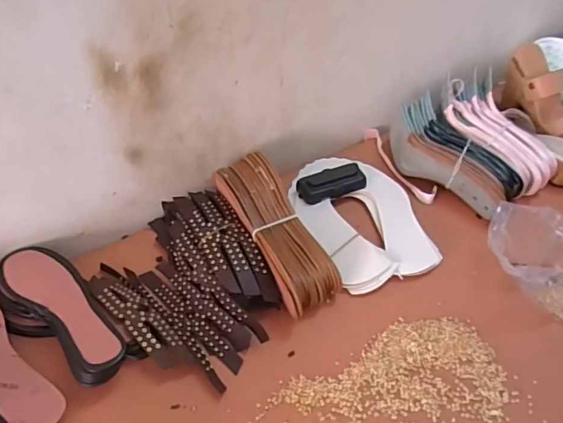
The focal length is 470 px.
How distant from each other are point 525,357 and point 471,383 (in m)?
0.08

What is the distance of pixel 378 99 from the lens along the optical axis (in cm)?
83.2

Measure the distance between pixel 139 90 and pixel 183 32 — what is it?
0.285 ft

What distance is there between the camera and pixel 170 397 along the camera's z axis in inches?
20.74

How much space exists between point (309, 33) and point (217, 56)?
0.450 ft

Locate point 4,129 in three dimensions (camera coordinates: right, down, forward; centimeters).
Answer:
(-30.3, -8.9, 51.8)

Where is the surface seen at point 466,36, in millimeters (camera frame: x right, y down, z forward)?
(329, -310, 855)

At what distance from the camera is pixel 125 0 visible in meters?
0.51

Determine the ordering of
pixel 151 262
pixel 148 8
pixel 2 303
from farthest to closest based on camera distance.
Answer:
1. pixel 151 262
2. pixel 2 303
3. pixel 148 8

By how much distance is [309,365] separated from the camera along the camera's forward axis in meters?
0.56

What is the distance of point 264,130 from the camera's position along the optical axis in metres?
0.73

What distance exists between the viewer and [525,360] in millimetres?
561

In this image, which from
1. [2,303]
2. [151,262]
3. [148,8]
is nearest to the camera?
[148,8]

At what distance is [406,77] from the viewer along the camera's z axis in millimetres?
839

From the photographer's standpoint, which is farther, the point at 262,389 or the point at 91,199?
the point at 91,199

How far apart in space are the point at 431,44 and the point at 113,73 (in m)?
0.54

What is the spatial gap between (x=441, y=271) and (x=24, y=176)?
1.786 feet

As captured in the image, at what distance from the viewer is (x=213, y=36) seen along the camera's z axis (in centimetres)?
58.6

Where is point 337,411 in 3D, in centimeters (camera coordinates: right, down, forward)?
(6.3, 22.4, 52.0)

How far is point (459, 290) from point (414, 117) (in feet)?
0.95

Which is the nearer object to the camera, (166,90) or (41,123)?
(41,123)

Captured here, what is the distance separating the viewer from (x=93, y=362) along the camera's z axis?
0.50 metres

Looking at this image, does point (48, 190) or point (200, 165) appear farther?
point (200, 165)
